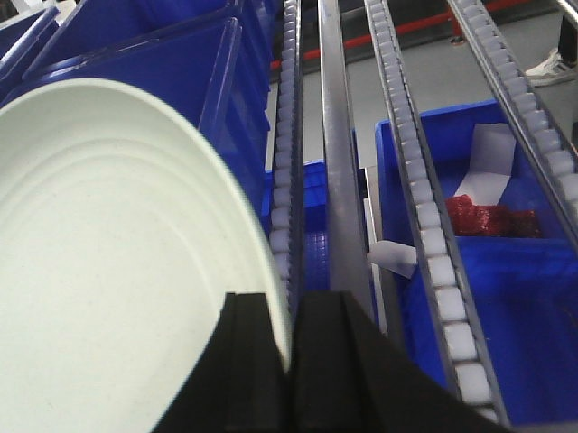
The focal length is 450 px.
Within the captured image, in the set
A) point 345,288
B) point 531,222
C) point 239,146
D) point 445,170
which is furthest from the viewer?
point 445,170

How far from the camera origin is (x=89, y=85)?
0.480ft

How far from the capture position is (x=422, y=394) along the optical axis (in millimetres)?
73

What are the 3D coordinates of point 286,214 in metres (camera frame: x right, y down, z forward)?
(-0.002, 0.016, 0.553)

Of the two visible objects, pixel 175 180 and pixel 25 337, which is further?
pixel 25 337

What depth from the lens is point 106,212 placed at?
0.171 meters

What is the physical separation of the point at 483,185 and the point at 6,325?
3.665 ft

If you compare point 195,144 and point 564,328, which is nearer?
point 195,144

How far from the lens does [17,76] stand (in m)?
0.658

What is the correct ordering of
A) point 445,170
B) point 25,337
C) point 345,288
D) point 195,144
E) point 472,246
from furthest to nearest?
point 445,170 > point 472,246 > point 345,288 > point 25,337 > point 195,144

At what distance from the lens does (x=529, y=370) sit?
74.0cm

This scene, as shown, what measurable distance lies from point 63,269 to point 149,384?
0.060 metres

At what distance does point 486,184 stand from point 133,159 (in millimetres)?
1107

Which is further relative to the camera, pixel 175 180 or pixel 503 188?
pixel 503 188

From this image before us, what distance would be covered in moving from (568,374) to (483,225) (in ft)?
1.210

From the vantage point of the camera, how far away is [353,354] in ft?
0.292

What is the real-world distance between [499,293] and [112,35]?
2.857ft

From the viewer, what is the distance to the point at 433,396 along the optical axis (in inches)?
2.85

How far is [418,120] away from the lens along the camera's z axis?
59.9 centimetres

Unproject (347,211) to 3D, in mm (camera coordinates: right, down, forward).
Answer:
(65, 12, 489)

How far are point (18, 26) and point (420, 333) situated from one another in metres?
0.884

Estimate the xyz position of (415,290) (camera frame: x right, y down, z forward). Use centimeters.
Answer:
(21.9, 15.5, 76.7)

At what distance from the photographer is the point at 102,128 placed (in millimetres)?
159
